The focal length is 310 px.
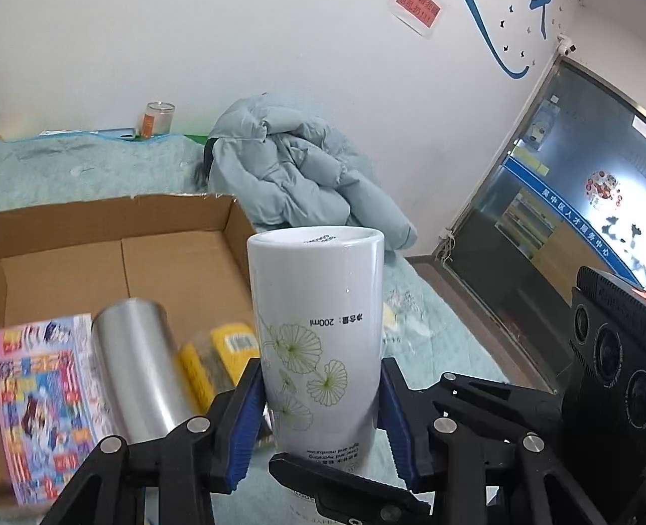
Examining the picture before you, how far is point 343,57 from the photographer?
959 millimetres

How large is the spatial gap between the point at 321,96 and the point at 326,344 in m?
1.148

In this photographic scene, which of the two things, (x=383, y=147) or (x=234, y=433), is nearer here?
(x=234, y=433)

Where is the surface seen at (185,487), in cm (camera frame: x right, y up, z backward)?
(-3.6, -5.7, -5.8)

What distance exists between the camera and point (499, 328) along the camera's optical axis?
2.308 metres

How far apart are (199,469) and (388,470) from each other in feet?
1.142

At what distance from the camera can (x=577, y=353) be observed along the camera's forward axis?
0.320 feet

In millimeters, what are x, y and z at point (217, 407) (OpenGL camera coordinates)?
(-39, -53, -101)

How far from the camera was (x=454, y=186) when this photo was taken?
6.830 feet

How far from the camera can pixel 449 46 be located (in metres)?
1.133

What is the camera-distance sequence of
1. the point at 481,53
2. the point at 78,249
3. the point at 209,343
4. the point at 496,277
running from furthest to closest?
the point at 496,277
the point at 481,53
the point at 78,249
the point at 209,343

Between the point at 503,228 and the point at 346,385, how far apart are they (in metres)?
2.647

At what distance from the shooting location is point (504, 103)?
1.669 metres

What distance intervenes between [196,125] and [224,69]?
20.3cm

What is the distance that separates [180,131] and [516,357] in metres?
2.739

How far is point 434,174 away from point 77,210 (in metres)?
1.898

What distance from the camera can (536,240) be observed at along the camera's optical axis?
80.71 inches

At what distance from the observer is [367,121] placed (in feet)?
4.109

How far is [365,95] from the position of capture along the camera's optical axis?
45.07 inches

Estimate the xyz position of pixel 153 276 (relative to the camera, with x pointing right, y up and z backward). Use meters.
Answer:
(-0.242, -0.017, -0.397)

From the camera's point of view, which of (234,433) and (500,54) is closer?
(234,433)

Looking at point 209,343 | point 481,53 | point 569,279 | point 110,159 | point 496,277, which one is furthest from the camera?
point 496,277

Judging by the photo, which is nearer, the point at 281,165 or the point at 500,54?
the point at 281,165
